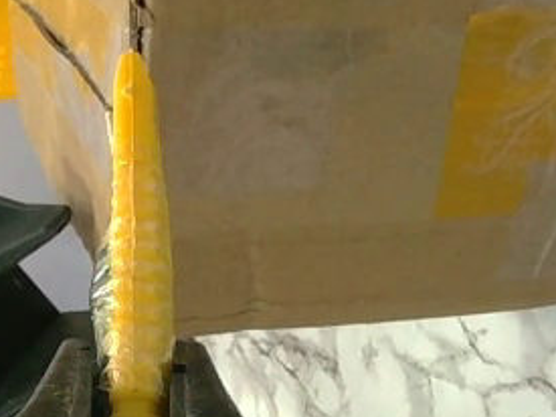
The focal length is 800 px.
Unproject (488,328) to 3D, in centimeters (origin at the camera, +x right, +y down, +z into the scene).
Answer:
(9.0, 5.2, 35.5)

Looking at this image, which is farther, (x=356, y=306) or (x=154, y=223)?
(x=356, y=306)

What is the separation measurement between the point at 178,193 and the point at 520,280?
13.4cm

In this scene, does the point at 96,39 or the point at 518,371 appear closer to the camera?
the point at 96,39

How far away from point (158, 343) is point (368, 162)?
125 millimetres

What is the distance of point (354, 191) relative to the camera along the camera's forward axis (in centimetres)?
23.8

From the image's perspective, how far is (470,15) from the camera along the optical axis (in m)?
0.231

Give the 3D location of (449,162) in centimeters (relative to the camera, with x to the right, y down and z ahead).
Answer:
(5.1, -1.3, 24.8)

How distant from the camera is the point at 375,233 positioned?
247 millimetres

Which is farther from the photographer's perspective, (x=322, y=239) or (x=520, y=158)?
(x=520, y=158)

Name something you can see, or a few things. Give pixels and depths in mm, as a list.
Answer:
- knife (134,229): 137 mm
- taped box (393,67): 227 mm

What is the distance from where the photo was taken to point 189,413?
0.339 feet

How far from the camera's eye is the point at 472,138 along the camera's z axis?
0.816 ft

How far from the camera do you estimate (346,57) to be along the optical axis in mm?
219

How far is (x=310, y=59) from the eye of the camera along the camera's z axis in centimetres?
21.5

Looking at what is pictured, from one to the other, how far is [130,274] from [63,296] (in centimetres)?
92.5

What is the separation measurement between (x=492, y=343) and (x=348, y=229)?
0.142 metres

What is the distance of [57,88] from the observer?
279mm
